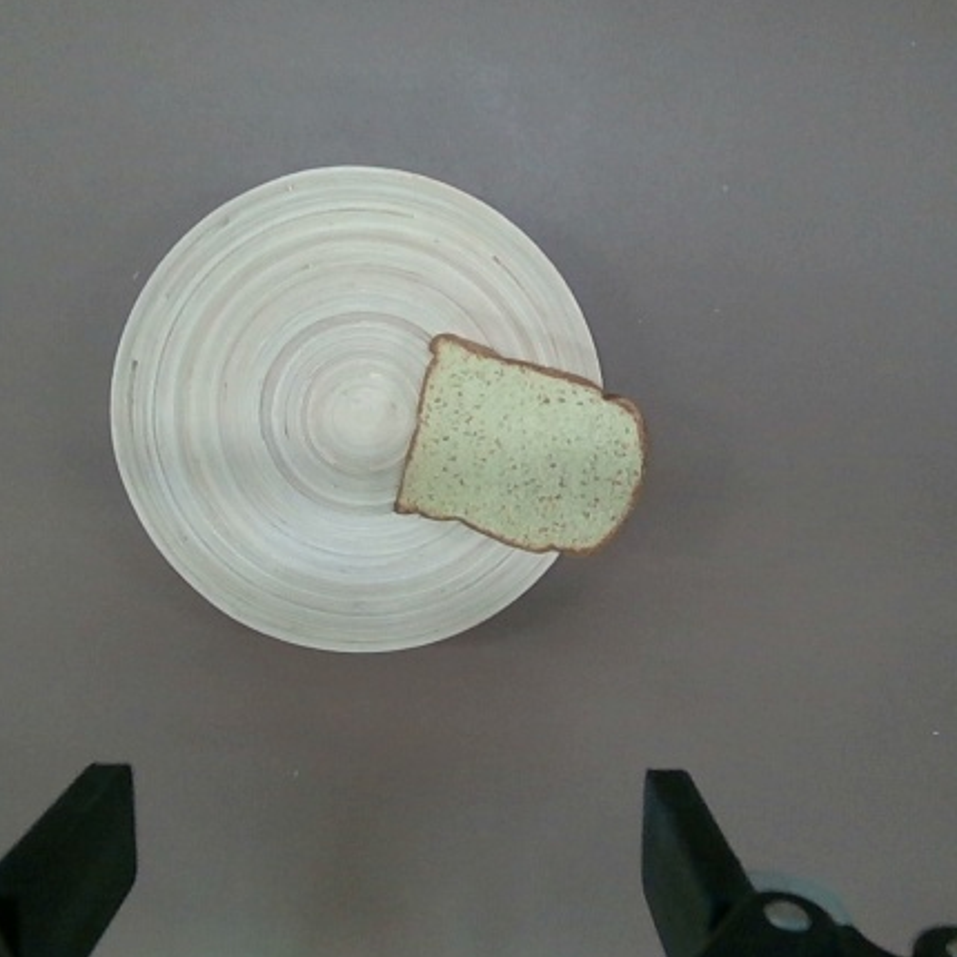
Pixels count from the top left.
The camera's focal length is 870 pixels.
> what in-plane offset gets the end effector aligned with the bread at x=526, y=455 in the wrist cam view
right by 5.7 centimetres; up by 3.3 centimetres
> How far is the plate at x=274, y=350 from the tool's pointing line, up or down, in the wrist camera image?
up by 9.7 centimetres
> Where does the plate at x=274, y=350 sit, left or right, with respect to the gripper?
left
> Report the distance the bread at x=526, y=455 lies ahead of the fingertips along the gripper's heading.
35.9 centimetres
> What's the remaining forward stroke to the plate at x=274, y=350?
38.6 centimetres
